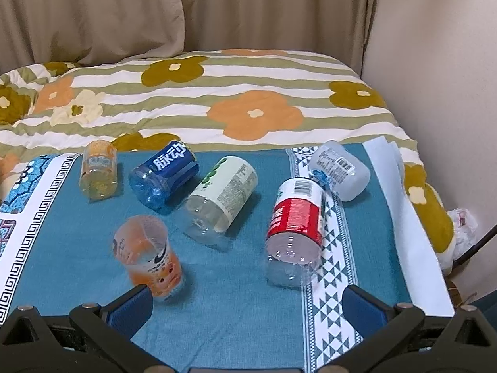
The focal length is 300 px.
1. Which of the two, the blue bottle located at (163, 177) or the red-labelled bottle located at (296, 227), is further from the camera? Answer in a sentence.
Between the blue bottle located at (163, 177) and the red-labelled bottle located at (296, 227), the more distant from the lens is the blue bottle.
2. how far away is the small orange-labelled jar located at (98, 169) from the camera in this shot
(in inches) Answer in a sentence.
The camera sees the small orange-labelled jar located at (98, 169) at a depth of 15.3 inches.
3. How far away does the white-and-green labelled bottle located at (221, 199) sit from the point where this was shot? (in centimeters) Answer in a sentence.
Looking through the camera, the white-and-green labelled bottle located at (221, 199) is about 34.3 centimeters away.
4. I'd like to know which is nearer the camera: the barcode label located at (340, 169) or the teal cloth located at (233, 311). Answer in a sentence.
Weighing the barcode label located at (340, 169) against the teal cloth located at (233, 311) for camera distance, the nearer is the teal cloth.
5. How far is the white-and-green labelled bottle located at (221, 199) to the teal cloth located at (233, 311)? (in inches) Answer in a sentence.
From the white-and-green labelled bottle located at (221, 199) to the teal cloth located at (233, 311) it is 5.0 inches.
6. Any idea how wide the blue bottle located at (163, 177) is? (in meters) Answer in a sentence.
The physical width of the blue bottle located at (163, 177) comes out to 0.056 meters.
